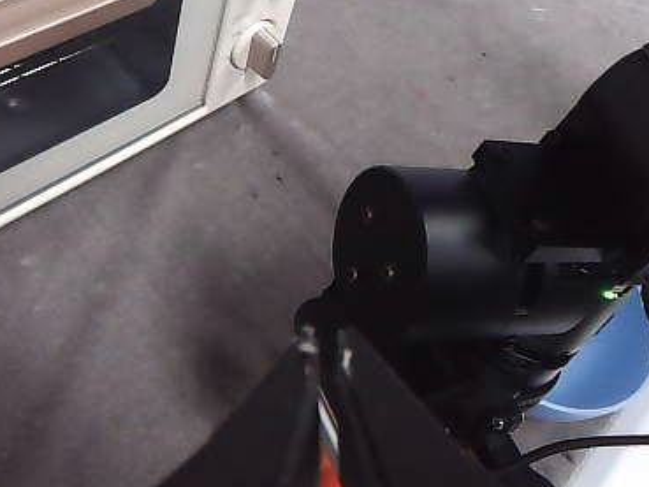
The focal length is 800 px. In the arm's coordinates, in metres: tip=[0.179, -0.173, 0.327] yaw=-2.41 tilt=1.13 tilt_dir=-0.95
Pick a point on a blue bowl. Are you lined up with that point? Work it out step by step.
Blue bowl: at (607, 373)
Where the gripper would land, going straight down: below the picture
Error right in the picture ~ 0.230 m
Error up in the picture ~ 0.167 m
Picture right, in the arm's axes = (cos(yaw), sin(yaw)) = (cos(-2.41), sin(-2.41)) = (-0.744, -0.668)
Picture up, in the arm's axes = (-sin(yaw), cos(yaw)) = (0.668, -0.744)
Move = error right * picture right + error up * picture up = 0.230 * (-0.744, -0.668) + 0.167 * (0.668, -0.744) = (-0.060, -0.278) m
Target = tip + move = (0.179, -0.173) + (-0.060, -0.278) = (0.119, -0.451) m
Length of the move = sqrt((-0.060)**2 + (-0.278)**2) = 0.284 m
Lined up (within 0.02 m)? 0.284 >= 0.02, so no
